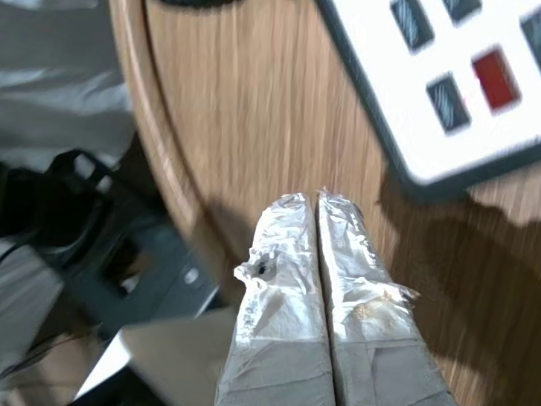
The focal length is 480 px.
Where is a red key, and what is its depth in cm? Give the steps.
Location: (492, 78)
Edges: (484, 54), (506, 106)
Apparent span = √((506 - 484)² + (106 - 54)²) = 56 px
Real span ≈ 1.2 cm
Distance from the camera = focal length × real span / apparent span = 480 × 1.2 / 56 = 10.3 cm
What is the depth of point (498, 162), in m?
0.11
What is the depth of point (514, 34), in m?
0.10
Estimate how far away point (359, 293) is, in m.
0.09
